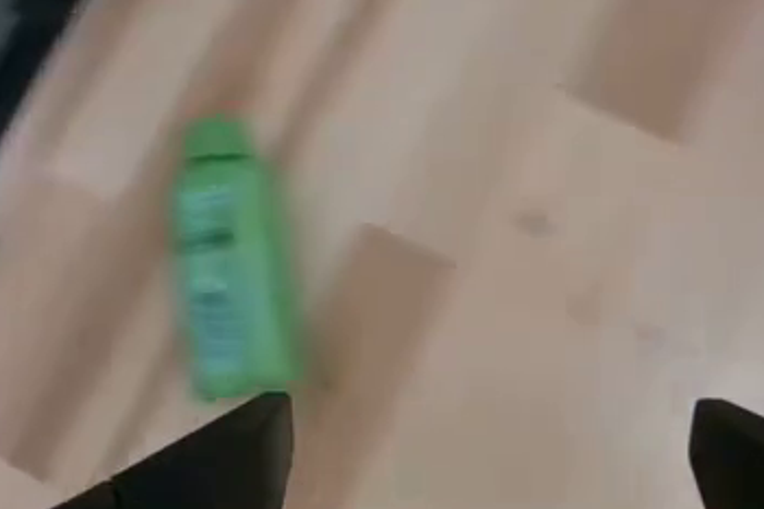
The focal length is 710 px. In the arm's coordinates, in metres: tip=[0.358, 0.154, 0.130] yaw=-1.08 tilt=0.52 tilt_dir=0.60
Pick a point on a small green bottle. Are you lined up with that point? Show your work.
Small green bottle: at (230, 217)
Going straight down, the gripper lands at: (485, 422)
Offset right in the picture ~ -0.085 m
Offset up in the picture ~ 0.068 m
Picture right, in the arm's axes = (cos(yaw), sin(yaw)) = (cos(-1.08), sin(-1.08)) = (0.471, -0.882)
Picture up, in the arm's axes = (-sin(yaw), cos(yaw)) = (0.882, 0.471)
Move = offset right * picture right + offset up * picture up = -0.085 * (0.471, -0.882) + 0.068 * (0.882, 0.471) = (0.020, 0.107) m
Goal = tip + move = (0.358, 0.154) + (0.020, 0.107) = (0.378, 0.261) m
Distance to move = sqrt(0.020**2 + 0.107**2) = 0.109 m
Lined up (within 0.02 m)? 0.109 >= 0.02, so no
